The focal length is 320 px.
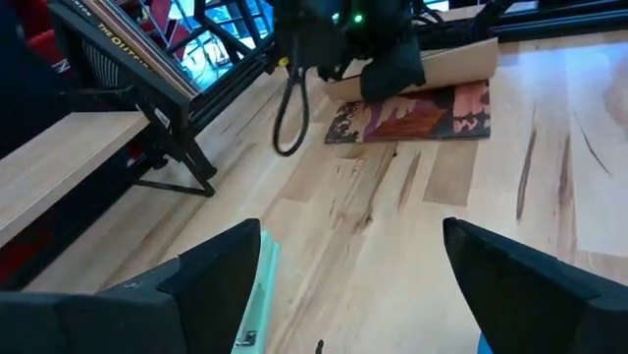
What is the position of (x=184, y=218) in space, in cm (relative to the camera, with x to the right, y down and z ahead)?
(-18.5, 5.5, 44.5)

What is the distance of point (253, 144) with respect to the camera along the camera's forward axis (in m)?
0.534

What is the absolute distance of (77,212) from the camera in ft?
1.686

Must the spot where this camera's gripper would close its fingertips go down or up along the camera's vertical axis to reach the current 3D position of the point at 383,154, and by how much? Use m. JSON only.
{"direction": "up", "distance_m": 0.051}

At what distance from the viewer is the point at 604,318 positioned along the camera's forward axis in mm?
50

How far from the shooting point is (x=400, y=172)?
38.3 centimetres

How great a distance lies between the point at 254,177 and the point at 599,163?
0.401 m

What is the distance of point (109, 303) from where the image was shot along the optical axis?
0.146 ft

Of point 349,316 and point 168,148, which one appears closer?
point 349,316

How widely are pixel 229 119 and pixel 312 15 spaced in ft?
1.300

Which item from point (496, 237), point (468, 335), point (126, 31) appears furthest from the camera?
point (126, 31)

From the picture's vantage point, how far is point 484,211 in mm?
309

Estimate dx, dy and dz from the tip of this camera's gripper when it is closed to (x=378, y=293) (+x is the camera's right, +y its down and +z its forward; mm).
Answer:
(45, 82, 174)

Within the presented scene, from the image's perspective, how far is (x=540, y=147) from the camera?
345 millimetres

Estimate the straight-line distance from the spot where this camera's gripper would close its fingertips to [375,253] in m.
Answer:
0.216

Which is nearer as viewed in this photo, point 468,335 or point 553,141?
point 468,335

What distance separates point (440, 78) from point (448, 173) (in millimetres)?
168

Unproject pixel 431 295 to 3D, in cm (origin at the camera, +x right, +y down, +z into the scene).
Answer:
(9.7, 9.8, 26.8)

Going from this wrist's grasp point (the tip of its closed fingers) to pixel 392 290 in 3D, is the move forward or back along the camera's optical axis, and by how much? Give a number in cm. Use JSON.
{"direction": "forward", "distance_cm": 17.1}

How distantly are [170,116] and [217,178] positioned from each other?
11.8 centimetres

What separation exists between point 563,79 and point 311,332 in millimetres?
445

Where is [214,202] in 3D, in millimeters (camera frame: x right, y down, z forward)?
(-146, 32, 453)

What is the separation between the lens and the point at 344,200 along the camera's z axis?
1.242ft

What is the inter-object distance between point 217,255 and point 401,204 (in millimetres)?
295

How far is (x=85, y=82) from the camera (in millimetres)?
468

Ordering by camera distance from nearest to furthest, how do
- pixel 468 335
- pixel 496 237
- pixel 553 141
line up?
pixel 496 237, pixel 468 335, pixel 553 141

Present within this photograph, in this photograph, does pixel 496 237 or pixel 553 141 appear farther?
pixel 553 141
